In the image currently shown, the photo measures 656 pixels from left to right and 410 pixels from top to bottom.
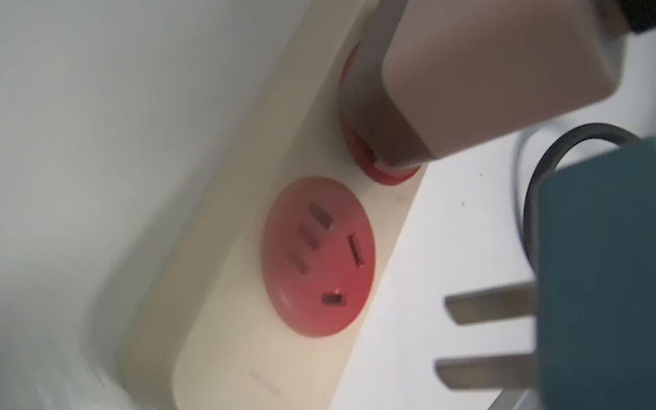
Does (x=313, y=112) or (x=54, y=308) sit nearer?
(x=54, y=308)

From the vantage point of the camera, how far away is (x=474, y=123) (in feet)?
0.35

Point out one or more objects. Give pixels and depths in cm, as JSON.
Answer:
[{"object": "strip", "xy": [243, 387], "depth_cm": 9.5}]

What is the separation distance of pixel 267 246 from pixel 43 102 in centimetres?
6.0

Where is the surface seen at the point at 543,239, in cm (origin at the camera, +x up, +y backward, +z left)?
(-0.5, -7.3, -2.9)

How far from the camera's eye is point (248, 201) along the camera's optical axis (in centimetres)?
10.6

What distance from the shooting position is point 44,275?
8.9 centimetres

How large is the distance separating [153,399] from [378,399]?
0.337 feet

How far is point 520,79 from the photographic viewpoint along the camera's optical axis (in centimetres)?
9.8

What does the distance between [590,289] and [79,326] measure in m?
0.10

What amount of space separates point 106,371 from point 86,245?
30mm

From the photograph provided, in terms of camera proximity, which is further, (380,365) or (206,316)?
(380,365)

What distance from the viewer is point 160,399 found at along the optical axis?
8.8 centimetres

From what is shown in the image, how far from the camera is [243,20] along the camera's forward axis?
13.8cm

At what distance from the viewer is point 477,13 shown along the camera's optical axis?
96mm

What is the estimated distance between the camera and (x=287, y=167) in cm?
11.0

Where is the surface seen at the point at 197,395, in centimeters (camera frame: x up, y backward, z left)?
(-3.8, -8.7, 2.7)

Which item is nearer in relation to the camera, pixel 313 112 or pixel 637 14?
pixel 637 14
